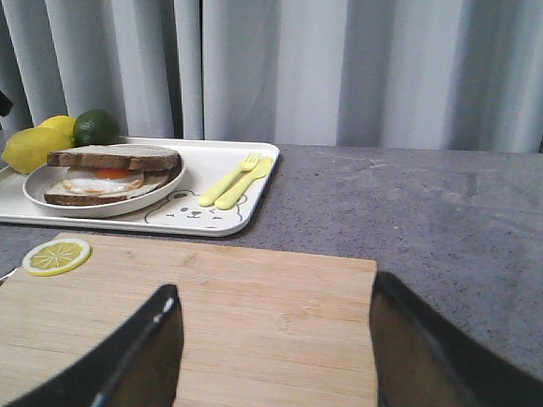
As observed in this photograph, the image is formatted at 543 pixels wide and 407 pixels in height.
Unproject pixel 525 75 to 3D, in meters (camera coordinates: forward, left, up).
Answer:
(0.650, -0.358, 0.181)

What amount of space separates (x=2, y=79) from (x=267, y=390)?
2.590ft

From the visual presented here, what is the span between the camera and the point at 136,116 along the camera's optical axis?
0.800 m

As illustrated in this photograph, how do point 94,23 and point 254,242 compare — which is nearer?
point 254,242

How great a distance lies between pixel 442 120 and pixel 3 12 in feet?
2.478

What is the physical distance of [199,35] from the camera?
2.325ft

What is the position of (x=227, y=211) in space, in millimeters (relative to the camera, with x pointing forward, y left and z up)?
(544, 51, -10)

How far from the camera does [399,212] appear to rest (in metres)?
0.543

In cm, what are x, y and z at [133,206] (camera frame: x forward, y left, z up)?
(54.2, 16.2, -0.3)

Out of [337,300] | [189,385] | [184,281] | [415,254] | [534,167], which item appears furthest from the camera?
[534,167]

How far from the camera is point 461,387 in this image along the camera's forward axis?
0.221 feet

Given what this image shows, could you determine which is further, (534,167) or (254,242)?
(534,167)

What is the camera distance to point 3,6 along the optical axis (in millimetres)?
757

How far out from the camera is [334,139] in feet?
2.465

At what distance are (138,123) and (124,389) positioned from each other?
77.9 cm

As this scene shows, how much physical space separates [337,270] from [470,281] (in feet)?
0.404

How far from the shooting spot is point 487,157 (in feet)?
2.245

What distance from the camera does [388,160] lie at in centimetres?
68.4

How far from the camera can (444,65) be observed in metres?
0.665

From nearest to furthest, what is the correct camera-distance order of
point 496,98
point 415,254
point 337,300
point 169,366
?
1. point 169,366
2. point 337,300
3. point 415,254
4. point 496,98

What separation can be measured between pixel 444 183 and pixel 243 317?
366mm

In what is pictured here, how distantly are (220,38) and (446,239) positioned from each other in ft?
1.455

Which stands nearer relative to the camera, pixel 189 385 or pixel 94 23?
pixel 189 385
